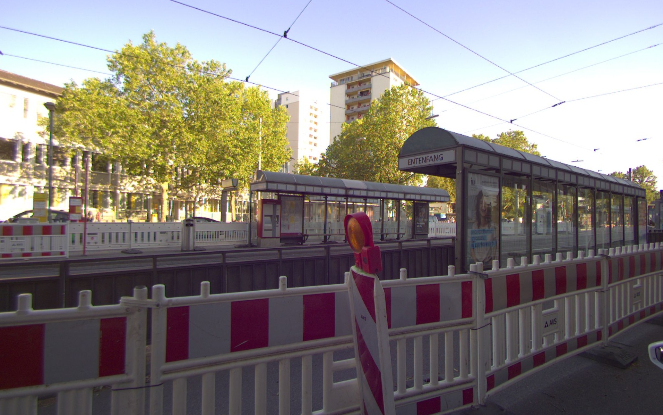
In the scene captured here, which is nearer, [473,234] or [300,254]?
[473,234]

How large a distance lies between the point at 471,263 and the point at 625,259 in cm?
262

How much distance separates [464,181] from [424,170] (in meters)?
1.96

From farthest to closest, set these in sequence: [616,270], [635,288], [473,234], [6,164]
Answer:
1. [6,164]
2. [473,234]
3. [635,288]
4. [616,270]

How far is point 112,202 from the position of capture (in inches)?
1377

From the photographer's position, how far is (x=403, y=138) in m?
7.44

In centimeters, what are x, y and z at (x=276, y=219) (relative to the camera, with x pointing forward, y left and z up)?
(1471, 237, -50)

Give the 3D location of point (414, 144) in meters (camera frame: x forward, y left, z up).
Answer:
(7.26, -1.77, 1.28)

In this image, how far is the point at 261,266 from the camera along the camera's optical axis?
969 cm

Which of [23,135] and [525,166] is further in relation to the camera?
[23,135]

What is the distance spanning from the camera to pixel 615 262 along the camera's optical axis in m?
3.95

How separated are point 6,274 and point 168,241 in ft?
16.9

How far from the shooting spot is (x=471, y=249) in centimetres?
659

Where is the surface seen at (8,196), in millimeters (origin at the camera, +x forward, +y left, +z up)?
(30054, 28149, 960)

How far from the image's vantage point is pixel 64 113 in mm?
24438

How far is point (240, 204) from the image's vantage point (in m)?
53.6

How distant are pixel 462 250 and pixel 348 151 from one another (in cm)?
4846

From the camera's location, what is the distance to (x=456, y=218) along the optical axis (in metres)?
6.42

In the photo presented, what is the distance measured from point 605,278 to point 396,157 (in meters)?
4.55

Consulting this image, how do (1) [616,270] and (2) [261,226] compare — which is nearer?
(1) [616,270]

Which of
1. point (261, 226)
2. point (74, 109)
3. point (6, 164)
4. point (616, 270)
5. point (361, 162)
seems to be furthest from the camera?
point (361, 162)

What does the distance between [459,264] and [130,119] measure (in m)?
28.6

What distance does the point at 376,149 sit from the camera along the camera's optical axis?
44994 millimetres
